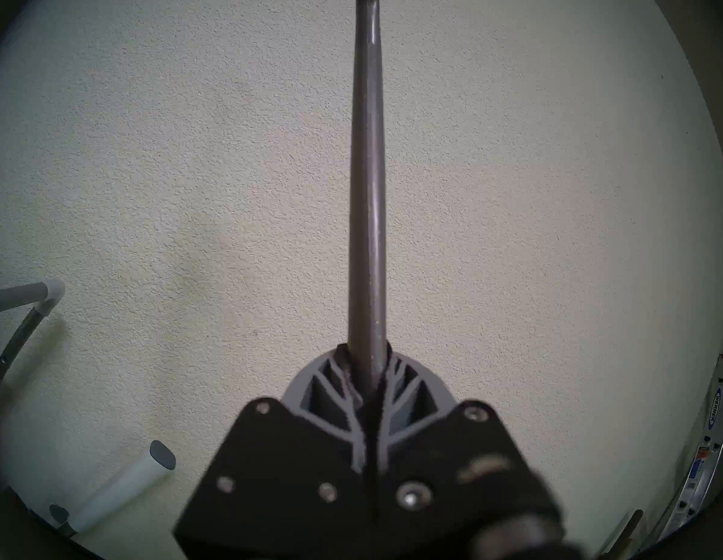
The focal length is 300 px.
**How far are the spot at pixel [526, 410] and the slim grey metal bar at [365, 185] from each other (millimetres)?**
439

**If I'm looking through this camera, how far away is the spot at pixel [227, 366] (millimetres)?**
276

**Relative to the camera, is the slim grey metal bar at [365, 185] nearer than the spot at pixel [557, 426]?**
yes

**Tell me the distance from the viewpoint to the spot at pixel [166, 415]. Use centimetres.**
25.8

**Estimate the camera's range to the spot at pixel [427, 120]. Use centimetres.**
32.9

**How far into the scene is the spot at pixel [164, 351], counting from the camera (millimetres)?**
256

